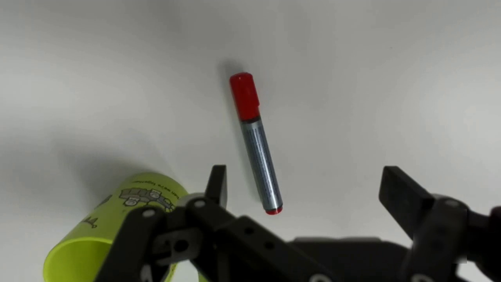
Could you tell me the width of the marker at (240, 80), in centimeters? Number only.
1.8
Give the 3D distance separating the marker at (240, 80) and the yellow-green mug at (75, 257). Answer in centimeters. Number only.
19.0
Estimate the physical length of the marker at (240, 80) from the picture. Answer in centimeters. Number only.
12.7
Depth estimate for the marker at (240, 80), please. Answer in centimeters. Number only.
22.2
